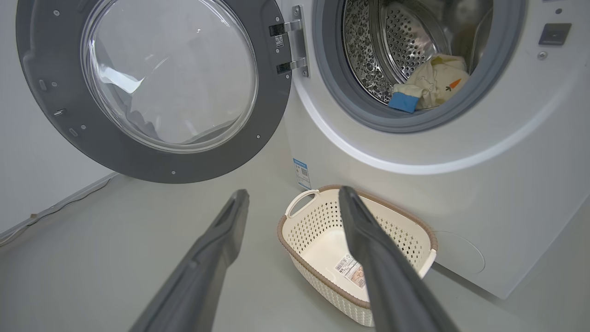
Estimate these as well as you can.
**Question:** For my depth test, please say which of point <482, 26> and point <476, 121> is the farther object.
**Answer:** Point <482, 26>.

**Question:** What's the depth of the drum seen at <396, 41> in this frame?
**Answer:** About 58.4 cm.

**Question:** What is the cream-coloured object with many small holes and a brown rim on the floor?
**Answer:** It is a plastic laundry basket.

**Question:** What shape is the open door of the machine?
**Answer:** Round

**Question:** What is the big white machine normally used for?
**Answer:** Washing clothes

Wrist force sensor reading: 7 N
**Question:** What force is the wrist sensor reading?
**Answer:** 7 N

